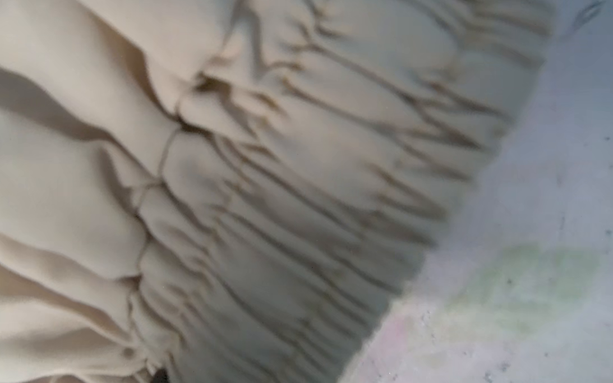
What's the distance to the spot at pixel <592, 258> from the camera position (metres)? 0.142 metres
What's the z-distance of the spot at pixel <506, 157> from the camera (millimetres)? 131 millimetres
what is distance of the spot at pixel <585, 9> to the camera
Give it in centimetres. 12.5 centimetres
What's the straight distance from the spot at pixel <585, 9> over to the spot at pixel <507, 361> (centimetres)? 10.4 centimetres
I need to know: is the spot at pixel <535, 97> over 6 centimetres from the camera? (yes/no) Yes
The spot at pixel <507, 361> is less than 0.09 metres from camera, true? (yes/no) No
